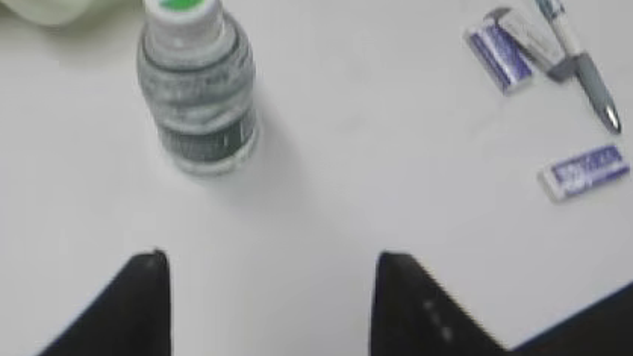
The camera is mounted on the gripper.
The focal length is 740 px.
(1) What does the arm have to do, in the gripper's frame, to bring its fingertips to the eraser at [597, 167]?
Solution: 0.196 meters right, 0.115 meters down and 0.298 meters forward
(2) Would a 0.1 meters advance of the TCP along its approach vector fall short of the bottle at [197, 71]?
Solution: yep
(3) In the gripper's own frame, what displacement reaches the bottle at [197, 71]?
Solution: 0.030 meters left, 0.031 meters down and 0.222 meters forward
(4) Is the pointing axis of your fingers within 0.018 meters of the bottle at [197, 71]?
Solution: nope
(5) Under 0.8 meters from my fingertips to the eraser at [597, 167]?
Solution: yep
